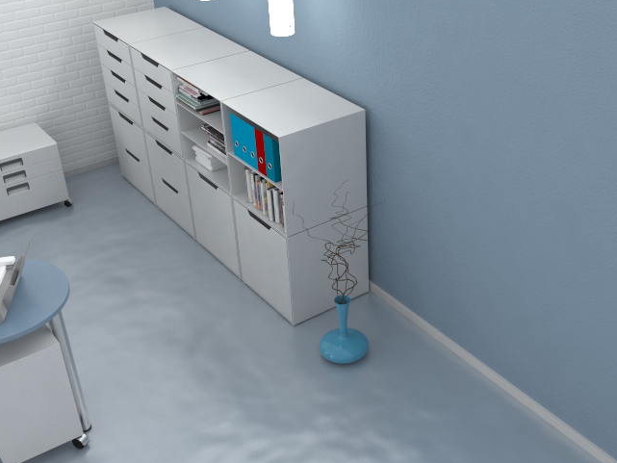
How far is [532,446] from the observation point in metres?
3.86

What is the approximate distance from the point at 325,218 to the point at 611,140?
5.84 feet

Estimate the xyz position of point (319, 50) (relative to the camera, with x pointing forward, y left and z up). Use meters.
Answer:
(4.62, -0.06, 0.97)

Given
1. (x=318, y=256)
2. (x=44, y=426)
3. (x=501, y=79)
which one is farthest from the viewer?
(x=318, y=256)

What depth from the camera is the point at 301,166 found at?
4.29 meters

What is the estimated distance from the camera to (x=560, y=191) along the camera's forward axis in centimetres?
343

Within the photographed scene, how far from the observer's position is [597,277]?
3417 mm

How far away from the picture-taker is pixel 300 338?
4644 millimetres

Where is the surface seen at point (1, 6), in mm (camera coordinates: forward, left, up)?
(5702, 1966, 1448)

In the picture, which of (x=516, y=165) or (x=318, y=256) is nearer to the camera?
(x=516, y=165)

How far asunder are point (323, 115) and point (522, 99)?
47.0 inches

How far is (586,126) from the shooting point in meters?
3.20

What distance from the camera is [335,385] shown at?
4299mm

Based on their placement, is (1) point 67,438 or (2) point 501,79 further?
(1) point 67,438

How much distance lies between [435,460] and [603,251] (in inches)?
48.5

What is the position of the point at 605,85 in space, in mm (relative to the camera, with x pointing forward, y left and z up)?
(3061, -1090, 538)

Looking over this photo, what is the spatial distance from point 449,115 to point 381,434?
1523 millimetres

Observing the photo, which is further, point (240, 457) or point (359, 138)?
point (359, 138)

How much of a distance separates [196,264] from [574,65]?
113 inches

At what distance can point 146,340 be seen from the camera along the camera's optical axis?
471 centimetres

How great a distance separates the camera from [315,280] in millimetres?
4683

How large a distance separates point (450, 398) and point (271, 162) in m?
1.48

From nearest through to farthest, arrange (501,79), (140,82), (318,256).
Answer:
(501,79) → (318,256) → (140,82)
